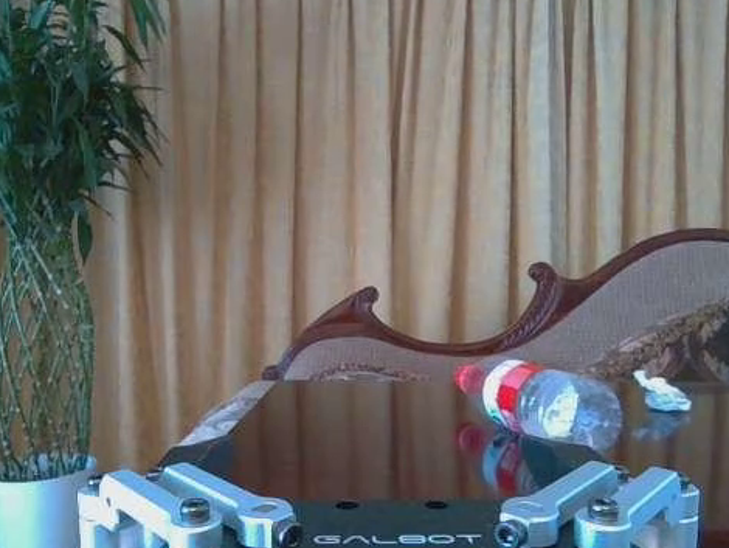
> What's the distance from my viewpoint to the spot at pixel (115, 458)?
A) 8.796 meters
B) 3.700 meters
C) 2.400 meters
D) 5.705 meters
C
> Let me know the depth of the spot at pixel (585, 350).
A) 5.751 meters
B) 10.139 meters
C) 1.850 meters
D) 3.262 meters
C
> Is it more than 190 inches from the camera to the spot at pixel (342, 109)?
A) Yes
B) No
B
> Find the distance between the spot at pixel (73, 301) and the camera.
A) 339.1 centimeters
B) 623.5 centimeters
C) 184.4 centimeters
C
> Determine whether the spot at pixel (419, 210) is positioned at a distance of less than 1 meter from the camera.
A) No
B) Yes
A
